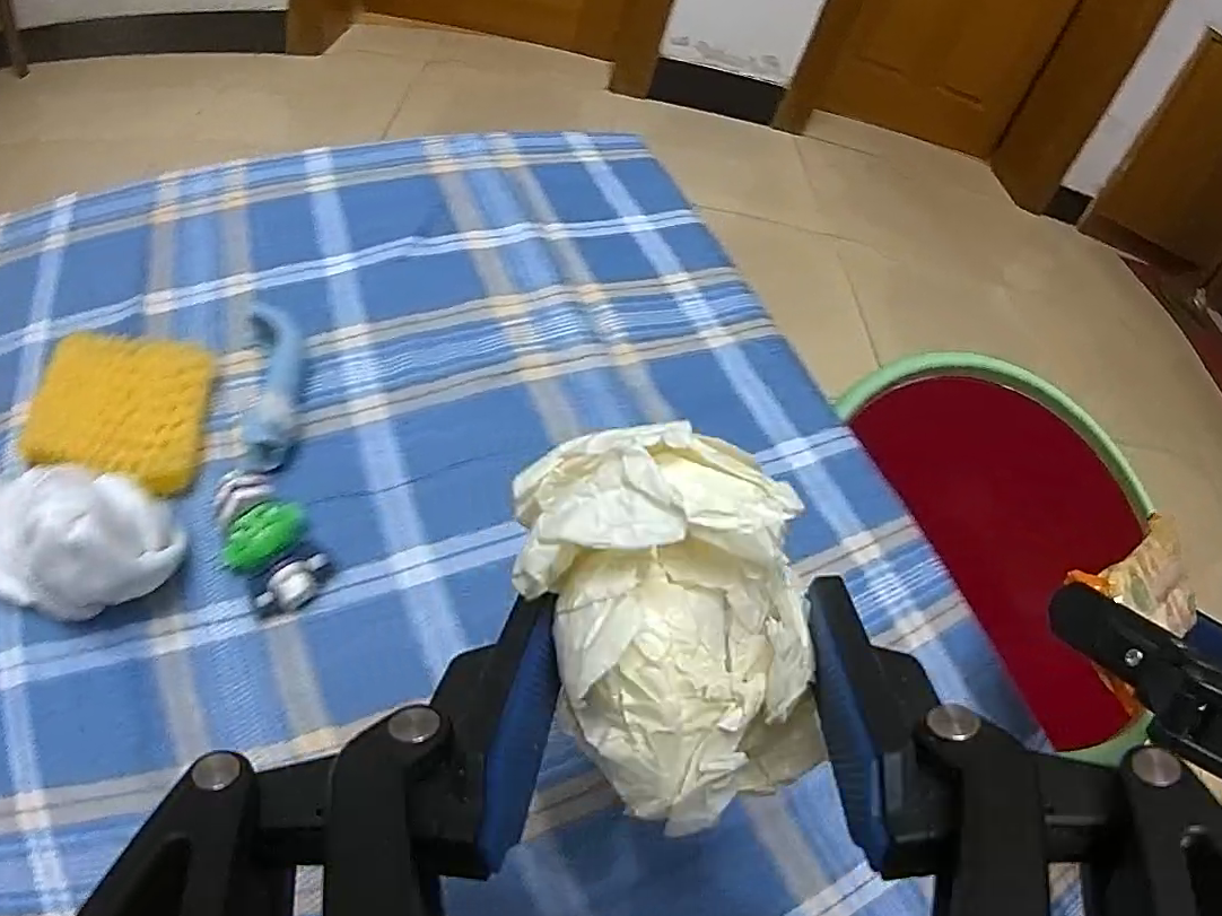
Operator: Suppose I mirror this picture across its vertical axis. Would the yellow sponge then appear on the right or left?
(1) right
(2) left
Robot: 1
Operator: Would a gripper nudging the yellow sponge straight to the image's vertical midline push it left or right?
(1) right
(2) left
Robot: 1
